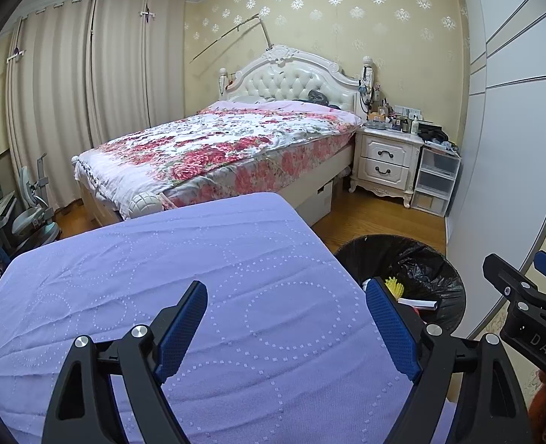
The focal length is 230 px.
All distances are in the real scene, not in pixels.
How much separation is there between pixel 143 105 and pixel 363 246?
3003mm

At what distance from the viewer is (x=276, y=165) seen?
93.9 centimetres

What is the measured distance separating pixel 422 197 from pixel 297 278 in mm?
1739

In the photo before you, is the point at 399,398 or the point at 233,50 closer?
the point at 399,398

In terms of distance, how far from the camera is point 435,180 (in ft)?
4.677

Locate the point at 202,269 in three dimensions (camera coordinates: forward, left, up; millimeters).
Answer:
(295, 95, -63)

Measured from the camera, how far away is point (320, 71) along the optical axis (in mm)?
1827

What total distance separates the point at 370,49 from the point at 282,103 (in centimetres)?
99.9

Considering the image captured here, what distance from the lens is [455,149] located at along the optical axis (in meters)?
1.319

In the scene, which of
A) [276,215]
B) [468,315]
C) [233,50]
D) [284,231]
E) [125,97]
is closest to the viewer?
[284,231]

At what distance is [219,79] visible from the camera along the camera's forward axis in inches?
99.84

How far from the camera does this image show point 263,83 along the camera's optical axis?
7.231 feet

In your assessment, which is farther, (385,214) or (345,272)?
(385,214)

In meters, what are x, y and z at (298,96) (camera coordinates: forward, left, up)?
(2.047, -0.239, 1.256)

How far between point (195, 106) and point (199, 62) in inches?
27.30

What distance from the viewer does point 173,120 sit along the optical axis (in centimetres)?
274.9

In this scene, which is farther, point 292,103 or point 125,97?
point 125,97

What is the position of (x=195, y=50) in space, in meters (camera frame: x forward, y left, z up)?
(2.496, 1.150, 2.449)

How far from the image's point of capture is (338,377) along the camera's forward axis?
16.4cm

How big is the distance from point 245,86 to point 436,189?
7.493 feet

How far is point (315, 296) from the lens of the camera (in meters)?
0.246

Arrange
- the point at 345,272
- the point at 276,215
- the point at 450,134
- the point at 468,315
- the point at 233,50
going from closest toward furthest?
1. the point at 345,272
2. the point at 276,215
3. the point at 468,315
4. the point at 450,134
5. the point at 233,50

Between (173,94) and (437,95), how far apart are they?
3.088 meters
